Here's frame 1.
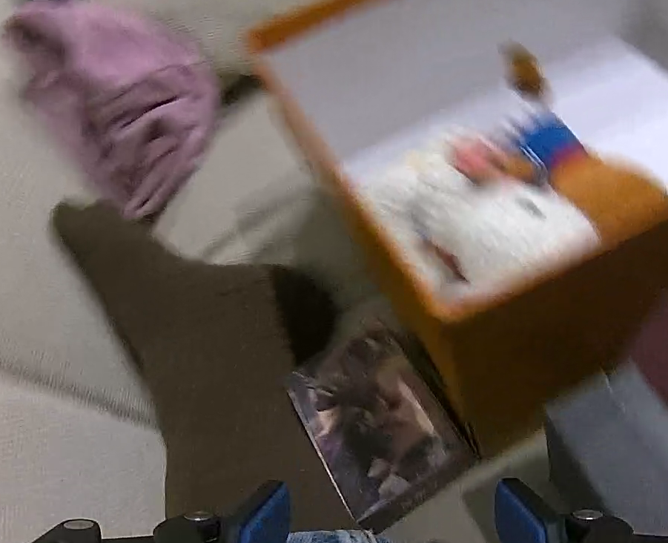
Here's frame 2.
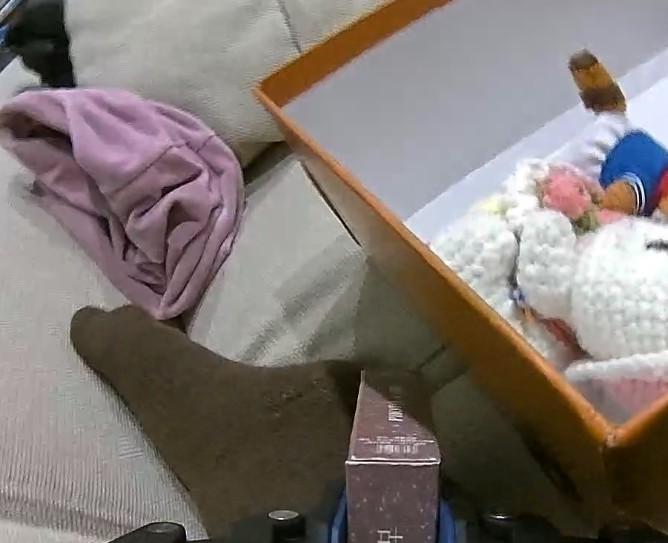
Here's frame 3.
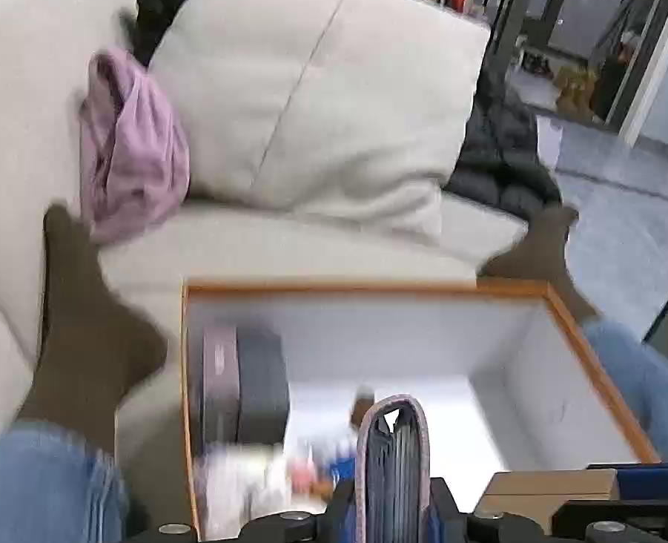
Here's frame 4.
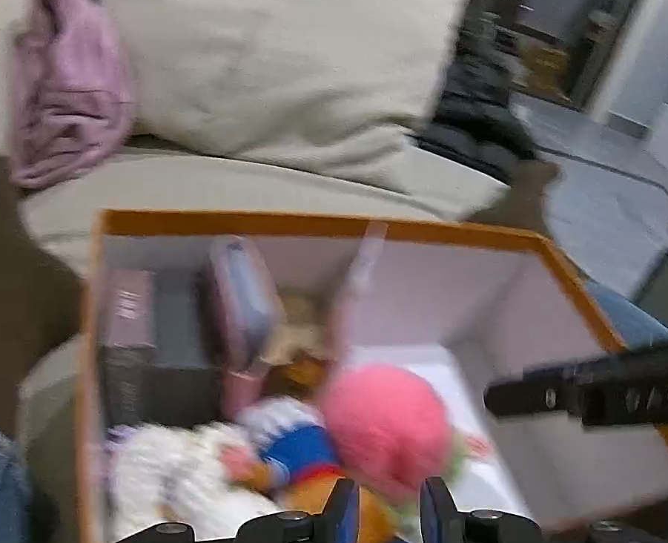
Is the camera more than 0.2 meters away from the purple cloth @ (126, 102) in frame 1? Yes.
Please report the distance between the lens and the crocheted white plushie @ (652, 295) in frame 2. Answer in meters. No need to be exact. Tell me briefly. Around 0.12 meters.
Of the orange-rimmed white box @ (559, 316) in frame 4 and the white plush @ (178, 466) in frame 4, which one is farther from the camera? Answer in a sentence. The more distant is the orange-rimmed white box.
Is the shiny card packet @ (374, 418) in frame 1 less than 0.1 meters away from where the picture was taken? No.
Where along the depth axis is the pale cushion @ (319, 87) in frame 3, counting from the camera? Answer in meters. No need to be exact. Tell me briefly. Depth: 0.68 meters.
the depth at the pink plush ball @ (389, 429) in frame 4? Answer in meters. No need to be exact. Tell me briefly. About 0.29 meters.
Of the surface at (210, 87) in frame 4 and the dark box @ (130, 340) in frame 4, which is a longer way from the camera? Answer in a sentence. The surface at (210, 87) in frame 4 is further.
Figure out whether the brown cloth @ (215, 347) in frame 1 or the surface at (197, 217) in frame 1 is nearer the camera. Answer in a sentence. It looks like the brown cloth @ (215, 347) in frame 1 is nearer.
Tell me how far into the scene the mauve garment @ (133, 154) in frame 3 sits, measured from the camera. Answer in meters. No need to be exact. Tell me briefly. About 0.58 meters from the camera.
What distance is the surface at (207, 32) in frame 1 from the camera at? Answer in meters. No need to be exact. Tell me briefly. Around 0.44 meters.
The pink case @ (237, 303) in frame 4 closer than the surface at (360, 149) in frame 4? Yes.
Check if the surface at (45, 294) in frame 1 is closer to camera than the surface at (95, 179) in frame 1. Yes.
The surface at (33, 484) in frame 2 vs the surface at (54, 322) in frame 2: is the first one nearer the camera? Yes.
